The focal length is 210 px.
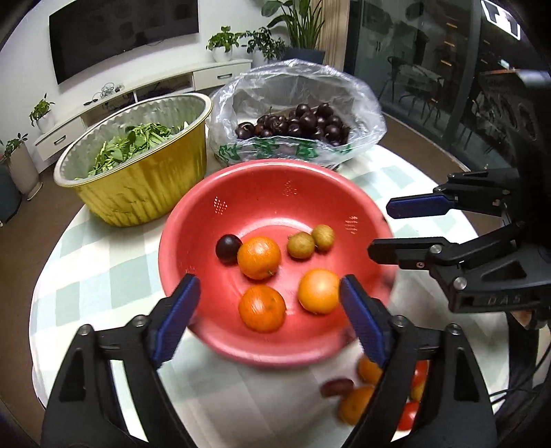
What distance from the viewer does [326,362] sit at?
14.7cm

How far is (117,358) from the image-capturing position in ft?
0.176

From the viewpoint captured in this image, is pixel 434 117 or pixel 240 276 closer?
pixel 240 276

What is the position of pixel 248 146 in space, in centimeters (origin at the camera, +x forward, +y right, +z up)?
(24.9, -2.5, 9.1)

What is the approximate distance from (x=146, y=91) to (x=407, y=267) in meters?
2.067

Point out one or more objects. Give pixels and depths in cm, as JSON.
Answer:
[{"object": "red colander", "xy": [207, 210], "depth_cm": 20.4}]

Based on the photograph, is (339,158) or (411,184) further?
(411,184)

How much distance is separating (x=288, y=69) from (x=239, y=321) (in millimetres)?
336

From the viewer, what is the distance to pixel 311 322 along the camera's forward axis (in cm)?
16.1

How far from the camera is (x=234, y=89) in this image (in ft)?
0.838

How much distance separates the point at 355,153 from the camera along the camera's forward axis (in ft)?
0.824

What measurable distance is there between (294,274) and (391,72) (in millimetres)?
2798

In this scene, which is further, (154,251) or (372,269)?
(154,251)

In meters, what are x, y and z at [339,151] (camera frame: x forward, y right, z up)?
(0.241, 0.086, 0.085)

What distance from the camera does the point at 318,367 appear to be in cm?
14.4

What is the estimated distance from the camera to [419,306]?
172 mm

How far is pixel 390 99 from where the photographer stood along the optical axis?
1.959m

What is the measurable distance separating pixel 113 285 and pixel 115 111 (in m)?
1.883
